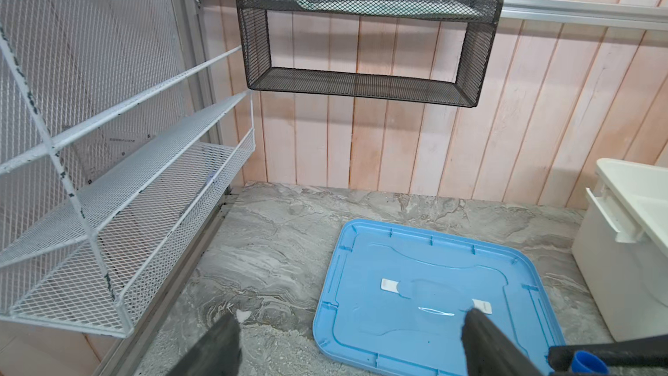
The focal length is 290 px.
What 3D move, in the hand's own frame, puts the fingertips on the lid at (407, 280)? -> 9.5 cm right / 28.6 cm down / 27.6 cm forward
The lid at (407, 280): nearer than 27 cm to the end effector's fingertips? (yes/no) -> no
